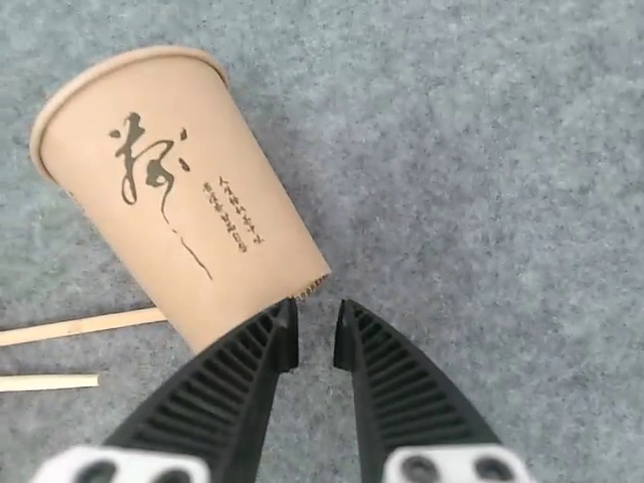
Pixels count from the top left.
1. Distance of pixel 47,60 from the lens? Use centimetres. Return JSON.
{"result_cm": 22.0}
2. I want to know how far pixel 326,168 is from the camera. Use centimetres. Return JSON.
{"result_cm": 19.8}
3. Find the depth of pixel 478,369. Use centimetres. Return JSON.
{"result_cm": 17.2}
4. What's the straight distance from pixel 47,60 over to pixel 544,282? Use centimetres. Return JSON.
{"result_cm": 24.5}
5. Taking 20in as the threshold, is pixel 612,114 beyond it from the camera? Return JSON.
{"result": false}
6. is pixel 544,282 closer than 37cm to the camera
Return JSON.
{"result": true}
